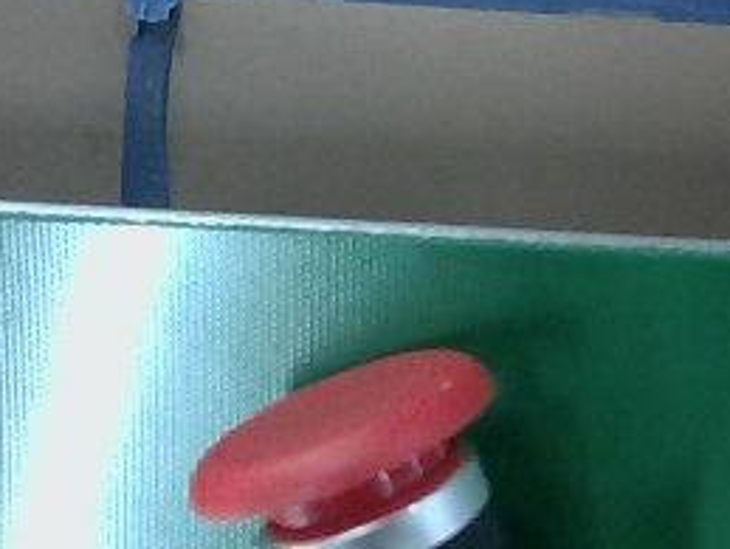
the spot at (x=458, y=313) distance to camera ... 18.0 cm
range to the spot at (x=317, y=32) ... 25.1 cm
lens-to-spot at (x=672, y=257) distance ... 17.3 cm
